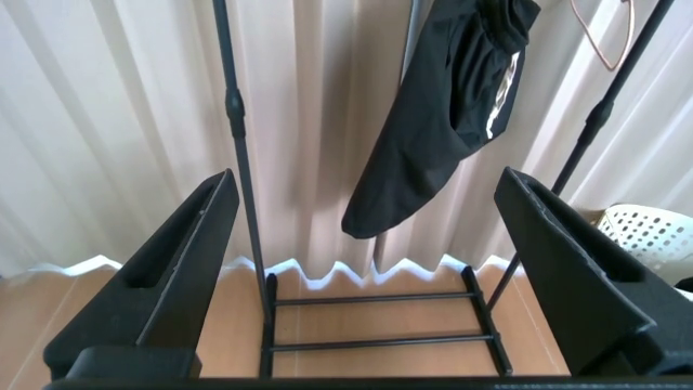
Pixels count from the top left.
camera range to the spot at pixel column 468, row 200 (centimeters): 123.0
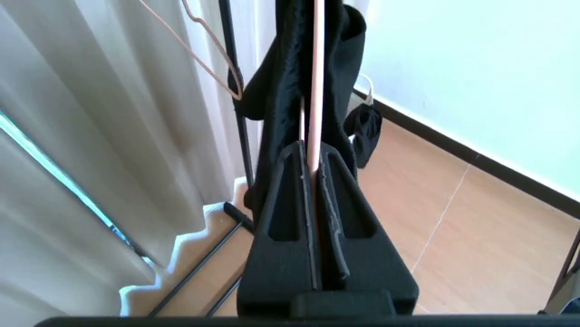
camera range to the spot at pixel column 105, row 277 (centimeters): 100.9
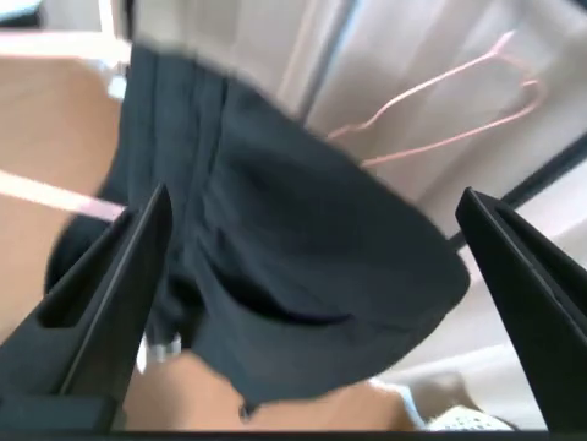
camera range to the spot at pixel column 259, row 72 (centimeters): 90.9
